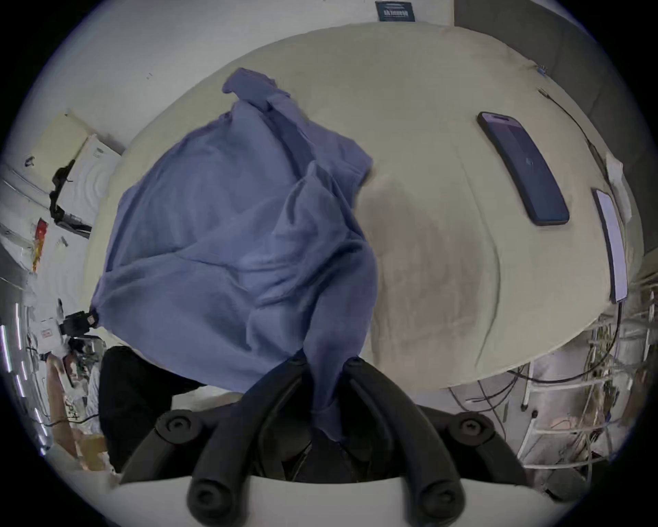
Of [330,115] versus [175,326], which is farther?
[330,115]

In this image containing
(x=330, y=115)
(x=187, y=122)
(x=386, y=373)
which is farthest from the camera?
(x=187, y=122)

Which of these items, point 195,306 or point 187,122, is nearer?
point 195,306

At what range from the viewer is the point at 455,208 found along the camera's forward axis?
132mm

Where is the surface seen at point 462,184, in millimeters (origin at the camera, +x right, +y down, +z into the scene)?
(115, -68, 134)

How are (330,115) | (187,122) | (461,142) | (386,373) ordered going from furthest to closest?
(187,122) > (330,115) > (461,142) > (386,373)

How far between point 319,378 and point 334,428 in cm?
3.0

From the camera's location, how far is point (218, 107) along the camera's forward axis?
11.00 inches

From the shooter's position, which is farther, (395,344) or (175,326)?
(175,326)

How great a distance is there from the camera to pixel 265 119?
6.92 inches

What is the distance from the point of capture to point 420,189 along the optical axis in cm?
14.2

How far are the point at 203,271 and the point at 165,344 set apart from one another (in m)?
0.106

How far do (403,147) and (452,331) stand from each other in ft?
0.536

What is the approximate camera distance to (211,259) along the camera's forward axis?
16.1cm

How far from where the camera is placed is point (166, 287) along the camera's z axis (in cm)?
16.4

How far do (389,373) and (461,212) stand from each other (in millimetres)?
135

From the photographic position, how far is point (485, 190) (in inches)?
5.03

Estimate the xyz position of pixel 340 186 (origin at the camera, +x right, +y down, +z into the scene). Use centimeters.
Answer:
(0.9, -6.2, 15.0)

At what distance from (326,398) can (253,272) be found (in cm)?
10.5

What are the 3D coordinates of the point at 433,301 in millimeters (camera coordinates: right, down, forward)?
(73, 26, 123)

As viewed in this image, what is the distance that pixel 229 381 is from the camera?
0.149 m

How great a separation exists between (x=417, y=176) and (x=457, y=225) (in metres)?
0.053

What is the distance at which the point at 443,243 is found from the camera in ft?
0.423
